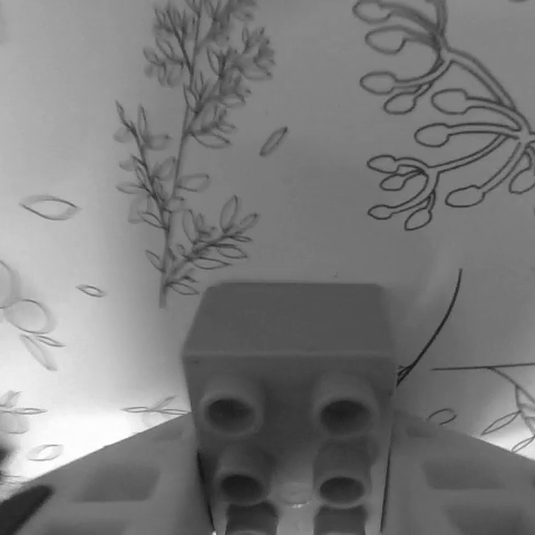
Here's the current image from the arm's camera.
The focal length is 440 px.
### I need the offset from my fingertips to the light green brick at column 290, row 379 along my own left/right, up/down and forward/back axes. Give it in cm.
0.1 centimetres left, 2.8 centimetres up and 1.6 centimetres back

